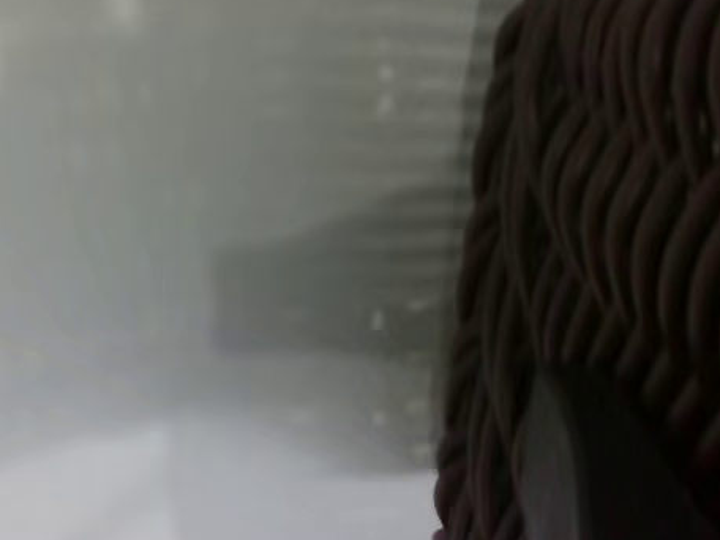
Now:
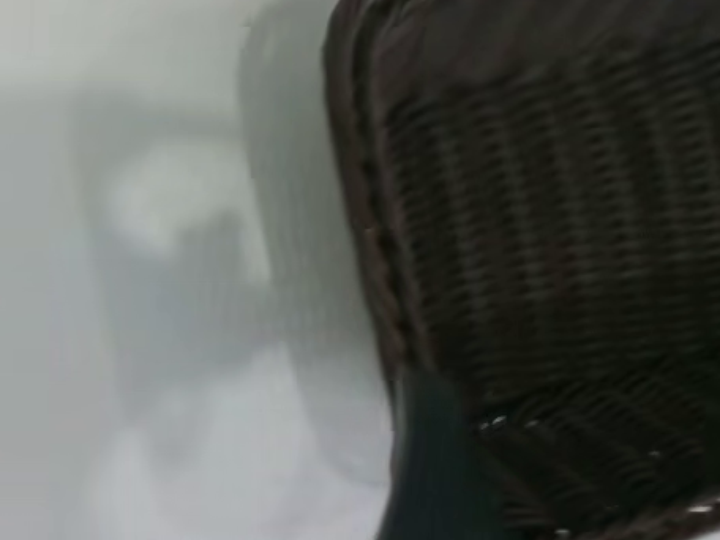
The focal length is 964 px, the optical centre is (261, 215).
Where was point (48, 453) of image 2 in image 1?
out of view
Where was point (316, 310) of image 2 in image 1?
[346, 230]
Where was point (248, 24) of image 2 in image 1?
out of view
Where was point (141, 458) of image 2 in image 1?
out of view
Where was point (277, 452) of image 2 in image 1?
[193, 471]
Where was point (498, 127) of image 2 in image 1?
out of view
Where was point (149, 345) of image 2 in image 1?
[1, 218]
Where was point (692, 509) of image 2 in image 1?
out of view
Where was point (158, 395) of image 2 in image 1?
out of view
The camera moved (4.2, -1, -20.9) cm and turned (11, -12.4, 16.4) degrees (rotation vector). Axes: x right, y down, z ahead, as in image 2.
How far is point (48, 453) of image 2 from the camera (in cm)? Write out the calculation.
In image 1: out of view, so can't triangulate
Depth by eye ≈ 37.7 cm
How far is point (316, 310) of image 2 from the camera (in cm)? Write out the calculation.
In image 1: (346, 230)
Lens distortion: small
Corrected for the turn = (346, 230) rotated by (-11, 12.4, -16.4) degrees = (594, 363)
Shift in x = 594 − 316 = 278 px
Pixels from centre = 594 − 261 = 333 px
Depth = (focal length × move right − pixels from centre × move ahead) ÷ shift = (964 × 4.2 − 333 × (-20.9)) ÷ 278 = (4048.8 − (-6959.7)) ÷ 278 = 11008.5 ÷ 278 = 39.6 cm
